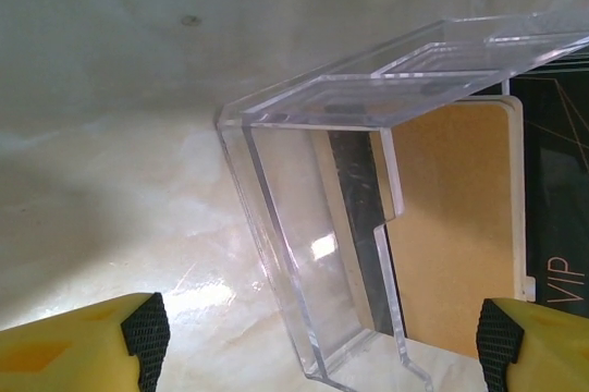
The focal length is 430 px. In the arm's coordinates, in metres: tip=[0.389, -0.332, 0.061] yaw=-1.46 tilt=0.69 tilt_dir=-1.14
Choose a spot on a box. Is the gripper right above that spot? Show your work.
Box: pixel (364, 352)
Spot straight below the gripper: (235, 249)
Gap right in the picture ≈ 0.054 m
Gap up in the picture ≈ -0.061 m
Picture right, in the arm's axes = (cos(yaw), sin(yaw)) = (cos(-1.46), sin(-1.46)) = (0.111, -0.994)
Picture up, in the arm's axes = (-sin(yaw), cos(yaw)) = (0.994, 0.111)
Move = gap right × picture right + gap up × picture up = 0.054 × (0.111, -0.994) + (-0.061) × (0.994, 0.111) = (-0.055, -0.060) m
Goal = tip + move = (0.389, -0.332) + (-0.055, -0.060) = (0.334, -0.392) m
Distance to move = √((-0.055)² + (-0.060)²) = 0.081 m
Lined up (within 0.02 m)? 0.081 ≥ 0.02, so no
